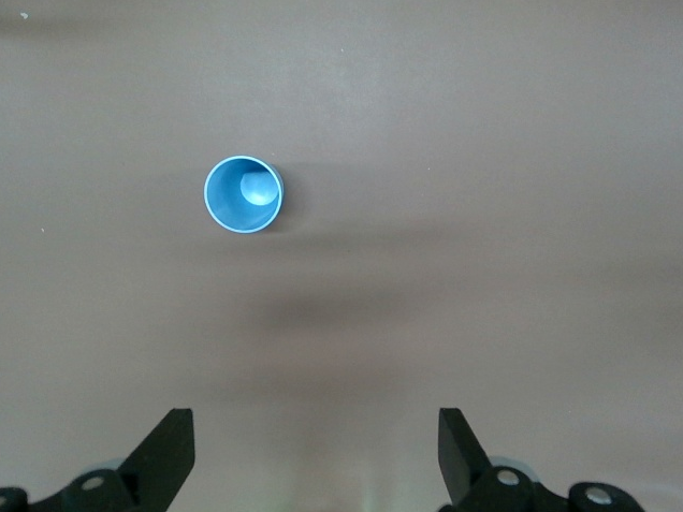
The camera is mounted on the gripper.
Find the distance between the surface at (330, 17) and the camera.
about 18.9 inches

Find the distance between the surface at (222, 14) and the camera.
about 18.8 inches

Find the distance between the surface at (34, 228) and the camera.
about 21.0 inches

